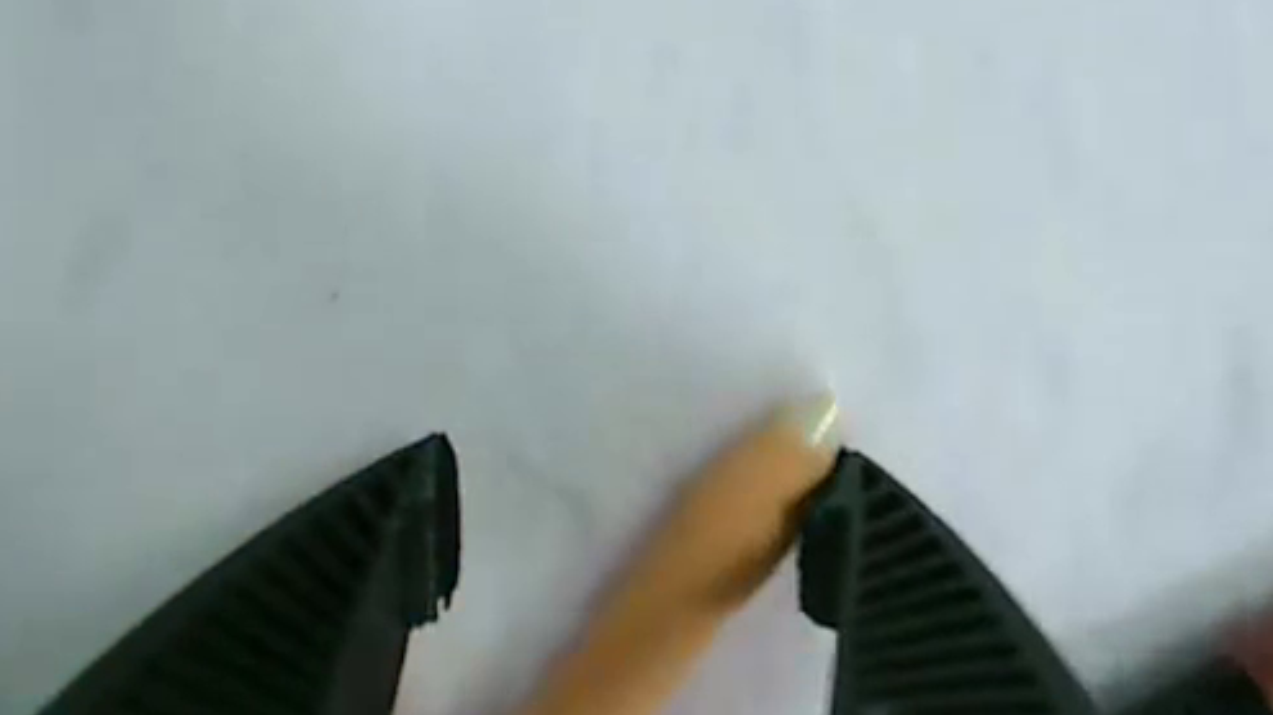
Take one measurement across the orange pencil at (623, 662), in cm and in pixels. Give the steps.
Real span ~ 1.5 cm
Edge pixels: (577, 628), (671, 699)
Span in the image = sqrt((671 - 577)**2 + (699 - 628)**2) = 118 px
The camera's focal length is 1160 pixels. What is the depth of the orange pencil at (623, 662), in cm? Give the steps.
Depth = focal length * real span / span in the image = 1160 * 1.5 / 118 = 14.7 cm
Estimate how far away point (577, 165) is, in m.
0.147
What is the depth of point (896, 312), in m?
0.142
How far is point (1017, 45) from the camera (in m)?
0.138
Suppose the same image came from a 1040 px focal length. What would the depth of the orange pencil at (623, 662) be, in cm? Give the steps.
Depth = focal length * real span / span in the image = 1040 * 1.5 / 118 = 13.2 cm
